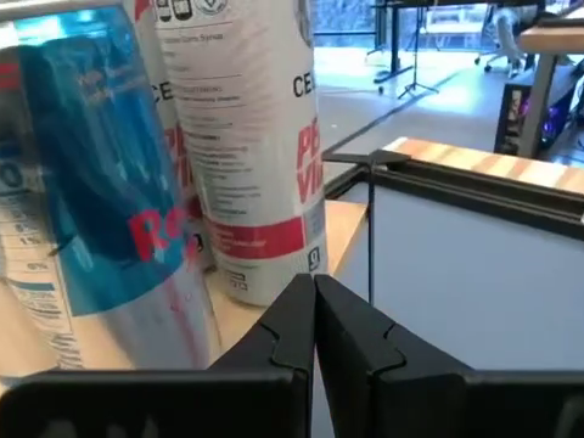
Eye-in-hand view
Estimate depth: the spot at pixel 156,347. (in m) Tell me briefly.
Measured from the camera, the spot at pixel 156,347 is 0.114m away.
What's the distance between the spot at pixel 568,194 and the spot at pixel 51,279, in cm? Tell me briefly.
Between the spot at pixel 568,194 and the spot at pixel 51,279, the distance is 57.2cm.
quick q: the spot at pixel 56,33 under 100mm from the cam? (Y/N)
Y
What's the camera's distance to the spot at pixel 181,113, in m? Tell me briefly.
The z-distance from the camera to the spot at pixel 181,113 is 0.146m.
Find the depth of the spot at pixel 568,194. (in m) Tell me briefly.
Measured from the camera, the spot at pixel 568,194 is 0.500m away.
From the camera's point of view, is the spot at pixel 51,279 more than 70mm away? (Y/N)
Y
